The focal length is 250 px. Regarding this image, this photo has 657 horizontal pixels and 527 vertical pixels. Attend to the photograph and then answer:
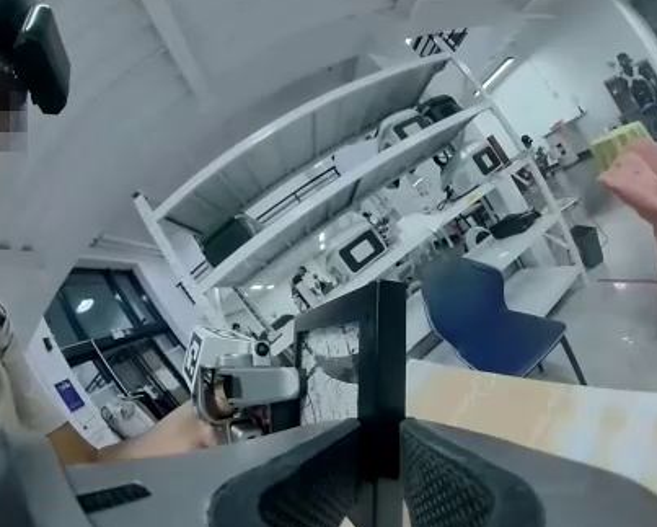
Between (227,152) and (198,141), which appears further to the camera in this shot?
(198,141)

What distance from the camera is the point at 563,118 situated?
9.950 feet

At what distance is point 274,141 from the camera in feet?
4.204

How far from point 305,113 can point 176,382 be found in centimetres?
622.8

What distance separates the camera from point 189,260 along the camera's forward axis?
7.621m

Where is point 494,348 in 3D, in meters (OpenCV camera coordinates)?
(0.727, 0.365, 0.879)

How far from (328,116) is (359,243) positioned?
2.496 feet

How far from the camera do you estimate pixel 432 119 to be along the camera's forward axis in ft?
4.681

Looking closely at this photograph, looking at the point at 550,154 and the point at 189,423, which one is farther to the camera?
the point at 550,154

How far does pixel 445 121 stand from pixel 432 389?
1.386m

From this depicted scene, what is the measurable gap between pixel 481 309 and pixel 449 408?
0.820 meters

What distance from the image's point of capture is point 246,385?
0.211 metres

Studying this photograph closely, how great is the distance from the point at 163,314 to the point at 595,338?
823.9 centimetres

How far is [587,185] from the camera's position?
2.392 m

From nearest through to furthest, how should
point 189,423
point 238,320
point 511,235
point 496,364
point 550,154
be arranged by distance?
1. point 189,423
2. point 496,364
3. point 511,235
4. point 550,154
5. point 238,320

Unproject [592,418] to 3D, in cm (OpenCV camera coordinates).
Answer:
(33.6, 19.4, 16.4)

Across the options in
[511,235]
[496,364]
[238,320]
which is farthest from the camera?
[238,320]

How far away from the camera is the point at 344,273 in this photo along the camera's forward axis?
132.7cm

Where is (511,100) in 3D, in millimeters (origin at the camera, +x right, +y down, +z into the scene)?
(3562, -3608, 3865)

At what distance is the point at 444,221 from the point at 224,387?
1.200 m

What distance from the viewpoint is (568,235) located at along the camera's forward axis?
1.197 metres

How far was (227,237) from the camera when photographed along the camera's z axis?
1.243 m

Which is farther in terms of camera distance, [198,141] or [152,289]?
[152,289]
